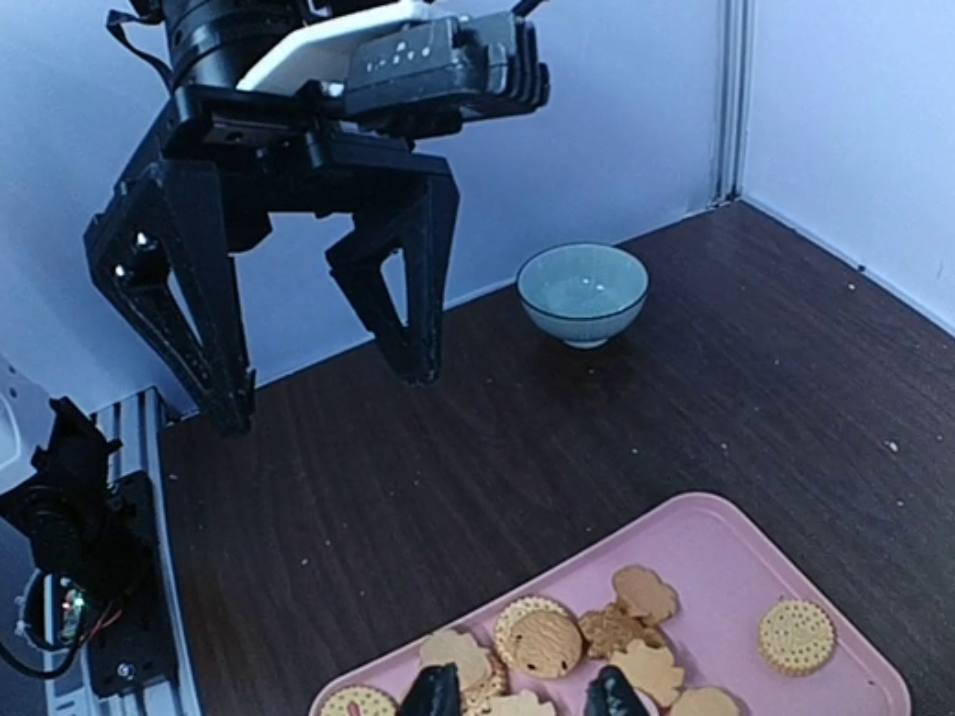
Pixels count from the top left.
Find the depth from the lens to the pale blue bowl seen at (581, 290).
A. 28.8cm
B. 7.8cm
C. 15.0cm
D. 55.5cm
D. 55.5cm
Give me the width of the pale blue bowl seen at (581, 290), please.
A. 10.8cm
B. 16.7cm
A. 10.8cm
